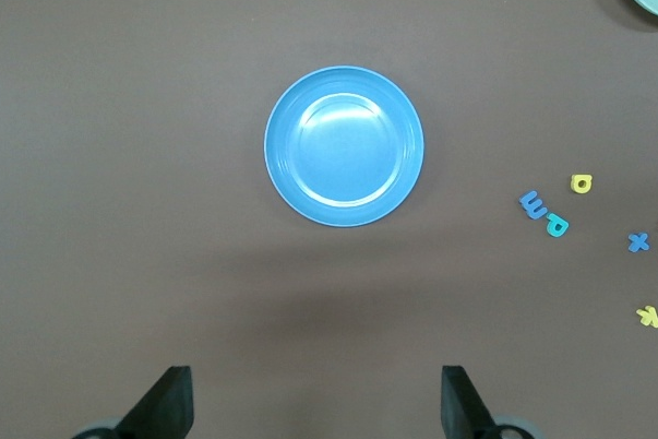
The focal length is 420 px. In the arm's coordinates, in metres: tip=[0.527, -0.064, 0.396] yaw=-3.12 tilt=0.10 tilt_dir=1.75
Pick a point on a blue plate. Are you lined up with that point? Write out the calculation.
Blue plate: pixel (343, 139)
Going straight down, the gripper lands at: (332, 208)
Gap right in the image: about 0.017 m
Gap up in the image: about 0.088 m
Image right, in the arm's axes = (cos(yaw), sin(yaw)) = (cos(-3.12), sin(-3.12)) = (-1.000, -0.022)
Image up, in the arm's axes = (-sin(yaw), cos(yaw)) = (0.022, -1.000)
Move = gap right * image right + gap up * image up = 0.017 * (-1.000, -0.022) + 0.088 * (0.022, -1.000) = (-0.015, -0.088) m
Target = tip + move = (0.527, -0.064) + (-0.015, -0.088) = (0.512, -0.152) m
Distance to move = sqrt((-0.015)^2 + (-0.088)^2) = 0.089 m
Lined up (within 0.02 m)? 0.089 >= 0.02, so no
